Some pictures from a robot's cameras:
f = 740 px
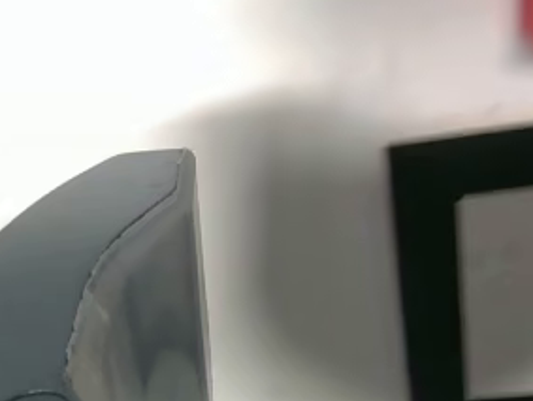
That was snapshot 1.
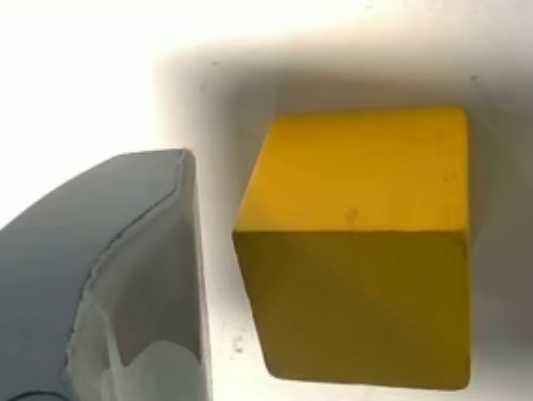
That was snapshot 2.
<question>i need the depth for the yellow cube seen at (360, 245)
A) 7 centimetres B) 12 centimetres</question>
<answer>B)</answer>
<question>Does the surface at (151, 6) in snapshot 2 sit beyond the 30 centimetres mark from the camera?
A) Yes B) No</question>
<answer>B)</answer>
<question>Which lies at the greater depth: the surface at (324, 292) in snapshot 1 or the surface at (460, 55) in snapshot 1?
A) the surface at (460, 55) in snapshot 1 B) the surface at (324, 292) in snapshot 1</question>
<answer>B)</answer>
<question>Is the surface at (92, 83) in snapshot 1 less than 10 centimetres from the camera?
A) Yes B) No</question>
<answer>B)</answer>
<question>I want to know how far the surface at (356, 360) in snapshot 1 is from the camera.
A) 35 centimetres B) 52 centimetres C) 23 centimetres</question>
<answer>C)</answer>
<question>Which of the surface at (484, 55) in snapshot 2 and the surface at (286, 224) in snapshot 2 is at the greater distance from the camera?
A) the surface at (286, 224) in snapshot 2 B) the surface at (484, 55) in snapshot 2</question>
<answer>B)</answer>
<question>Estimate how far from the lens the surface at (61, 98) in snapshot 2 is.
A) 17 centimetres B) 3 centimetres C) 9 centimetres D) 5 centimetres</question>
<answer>A)</answer>
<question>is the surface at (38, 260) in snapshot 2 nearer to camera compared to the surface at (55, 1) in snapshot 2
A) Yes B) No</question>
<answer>A)</answer>
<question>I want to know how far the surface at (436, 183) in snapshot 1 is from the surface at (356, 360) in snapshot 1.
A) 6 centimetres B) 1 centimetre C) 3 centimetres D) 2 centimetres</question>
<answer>A)</answer>
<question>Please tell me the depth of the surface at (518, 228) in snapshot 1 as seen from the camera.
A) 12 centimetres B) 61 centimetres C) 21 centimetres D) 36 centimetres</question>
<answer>C)</answer>
